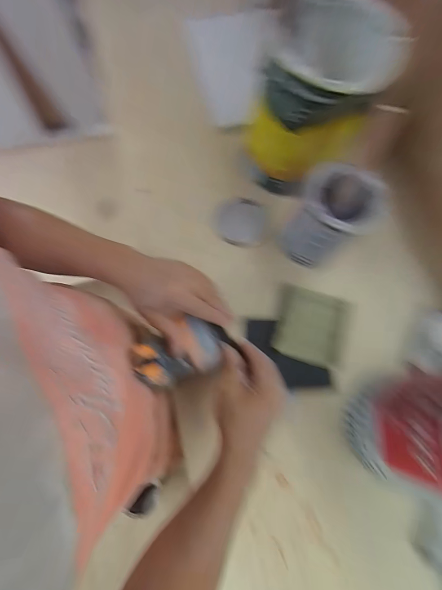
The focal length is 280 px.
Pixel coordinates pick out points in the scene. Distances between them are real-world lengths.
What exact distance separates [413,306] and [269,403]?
335 mm

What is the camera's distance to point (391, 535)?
1.282ft

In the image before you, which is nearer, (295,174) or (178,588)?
(178,588)

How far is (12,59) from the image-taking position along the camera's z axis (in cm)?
134.6

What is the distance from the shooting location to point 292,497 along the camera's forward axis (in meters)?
0.392

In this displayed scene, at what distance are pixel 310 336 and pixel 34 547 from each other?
405mm

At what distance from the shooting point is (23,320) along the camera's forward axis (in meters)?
0.200

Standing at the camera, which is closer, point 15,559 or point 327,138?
point 15,559

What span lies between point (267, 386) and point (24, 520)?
21.9 cm

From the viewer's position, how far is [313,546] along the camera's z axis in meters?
0.378

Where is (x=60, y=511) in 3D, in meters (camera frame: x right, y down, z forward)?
(-0.091, 0.123, 0.146)

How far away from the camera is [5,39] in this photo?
129.2 centimetres

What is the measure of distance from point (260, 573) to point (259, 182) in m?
0.602

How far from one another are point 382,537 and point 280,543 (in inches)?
5.69

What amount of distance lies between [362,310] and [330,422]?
0.190 metres

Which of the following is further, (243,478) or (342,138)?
(342,138)

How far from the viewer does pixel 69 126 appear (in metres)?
1.568

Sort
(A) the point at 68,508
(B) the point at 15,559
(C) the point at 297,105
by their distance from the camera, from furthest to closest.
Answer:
(C) the point at 297,105 → (A) the point at 68,508 → (B) the point at 15,559

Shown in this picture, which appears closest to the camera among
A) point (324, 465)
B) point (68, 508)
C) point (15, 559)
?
point (15, 559)

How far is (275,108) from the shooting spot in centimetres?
39.3

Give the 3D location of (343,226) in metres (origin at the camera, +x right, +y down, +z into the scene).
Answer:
(0.157, -0.086, 0.373)

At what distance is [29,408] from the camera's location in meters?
0.161

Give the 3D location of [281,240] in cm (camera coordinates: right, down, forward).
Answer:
(10.2, -9.1, 48.6)
